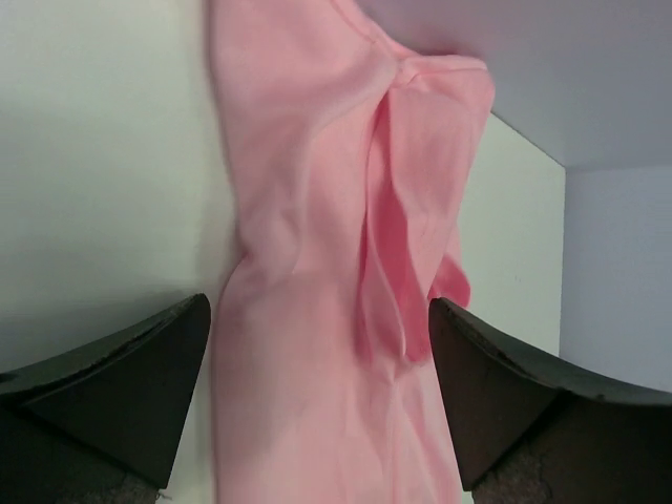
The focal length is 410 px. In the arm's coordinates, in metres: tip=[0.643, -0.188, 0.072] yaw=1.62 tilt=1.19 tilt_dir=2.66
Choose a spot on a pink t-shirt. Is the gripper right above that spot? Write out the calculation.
Pink t-shirt: pixel (353, 130)
Where the gripper would land: (255, 299)
Offset right in the picture ≈ 0.047 m
Offset up in the picture ≈ 0.081 m
Picture right, in the arm's axes = (cos(yaw), sin(yaw)) = (cos(1.62), sin(1.62)) = (-0.049, 0.999)
Picture up, in the arm's axes = (-sin(yaw), cos(yaw)) = (-0.999, -0.049)
Move = offset right · picture right + offset up · picture up = 0.047 · (-0.049, 0.999) + 0.081 · (-0.999, -0.049) = (-0.083, 0.043) m
Goal = tip + move = (0.643, -0.188) + (-0.083, 0.043) = (0.560, -0.145) m
Distance to move = √((-0.083)² + 0.043²) = 0.093 m
Lined up (within 0.02 m)? 0.093 ≥ 0.02, so no
